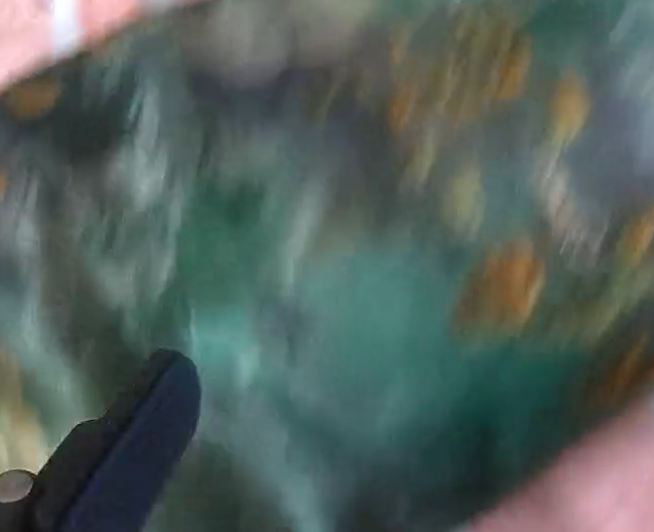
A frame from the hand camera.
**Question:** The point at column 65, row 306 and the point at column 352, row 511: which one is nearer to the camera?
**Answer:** point at column 352, row 511

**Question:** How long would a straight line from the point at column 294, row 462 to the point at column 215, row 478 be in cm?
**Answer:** 2.7

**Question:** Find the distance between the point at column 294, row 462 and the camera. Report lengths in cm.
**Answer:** 18.4

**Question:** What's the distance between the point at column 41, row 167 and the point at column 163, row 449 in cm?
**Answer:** 20.0

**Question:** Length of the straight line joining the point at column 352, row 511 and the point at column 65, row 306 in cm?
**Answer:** 12.7

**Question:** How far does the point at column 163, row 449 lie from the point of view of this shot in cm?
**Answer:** 10.0

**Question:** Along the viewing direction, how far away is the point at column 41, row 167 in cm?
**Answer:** 25.6

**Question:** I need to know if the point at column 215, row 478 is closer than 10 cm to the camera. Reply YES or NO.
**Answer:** NO

